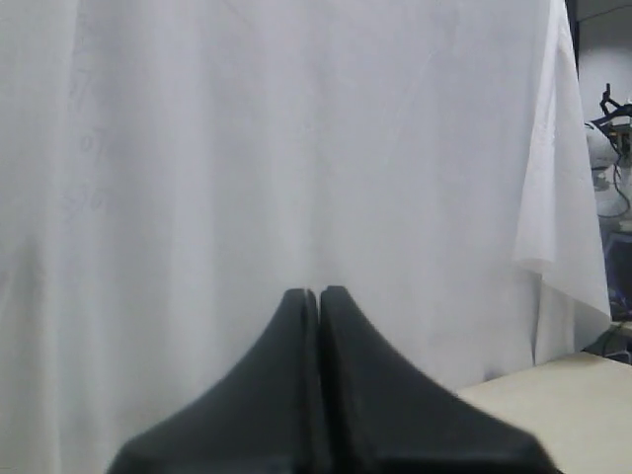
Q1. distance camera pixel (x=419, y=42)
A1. 0.836 metres

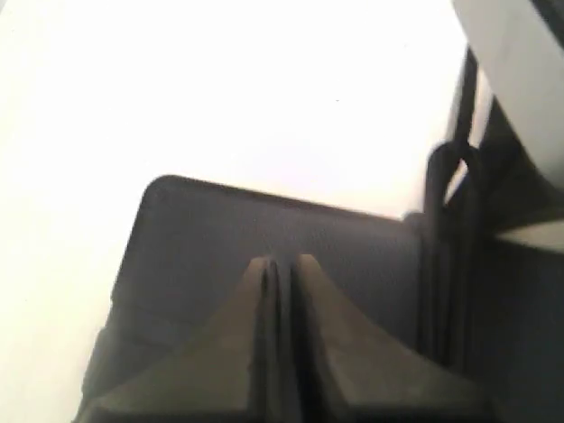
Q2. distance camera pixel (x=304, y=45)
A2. 0.271 metres

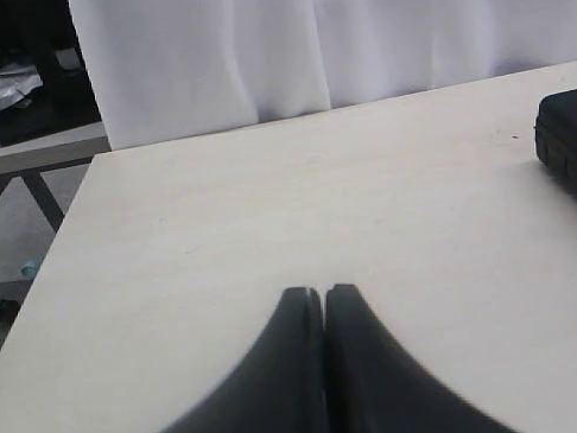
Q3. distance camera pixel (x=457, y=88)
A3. 0.677 metres

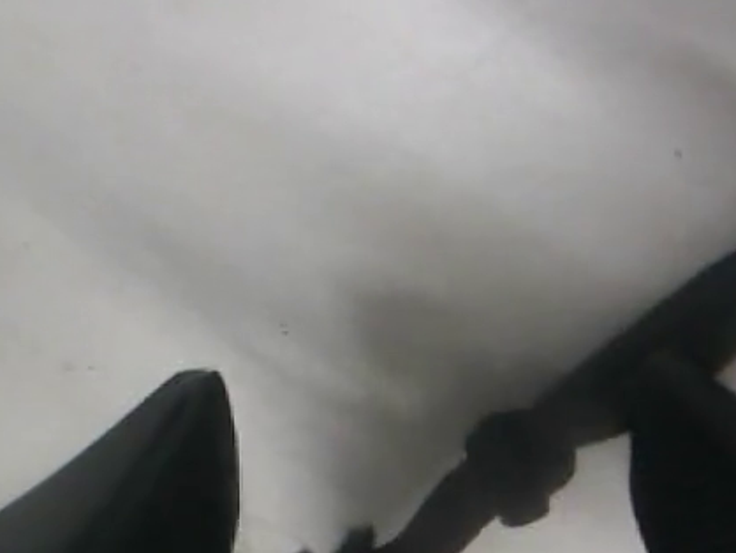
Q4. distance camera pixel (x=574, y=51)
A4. 0.126 metres

